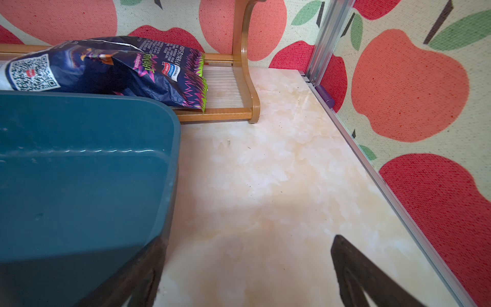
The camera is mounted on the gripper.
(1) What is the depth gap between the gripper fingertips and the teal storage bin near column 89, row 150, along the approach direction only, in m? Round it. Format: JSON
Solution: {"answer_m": 0.11}
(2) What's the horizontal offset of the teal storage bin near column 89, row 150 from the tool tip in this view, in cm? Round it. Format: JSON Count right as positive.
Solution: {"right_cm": -18}
